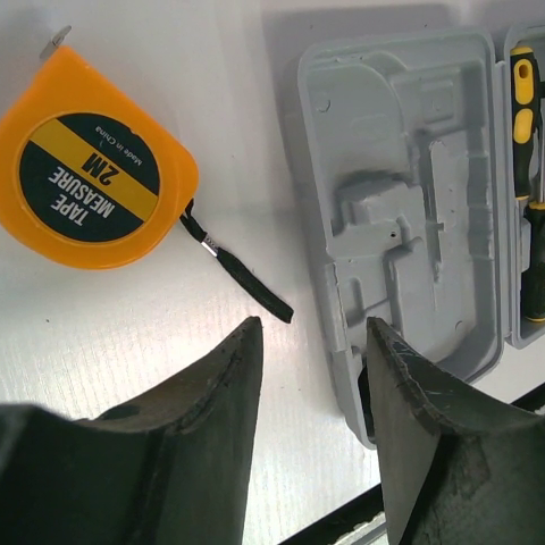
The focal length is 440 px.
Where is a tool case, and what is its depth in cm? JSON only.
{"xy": [399, 119], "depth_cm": 22.3}
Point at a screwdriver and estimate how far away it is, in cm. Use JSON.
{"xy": [525, 68], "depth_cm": 23.9}
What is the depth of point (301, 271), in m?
0.216
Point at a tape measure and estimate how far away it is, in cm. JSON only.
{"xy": [87, 182], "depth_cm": 14.0}
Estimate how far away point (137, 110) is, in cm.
14.4
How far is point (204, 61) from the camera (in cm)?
17.1
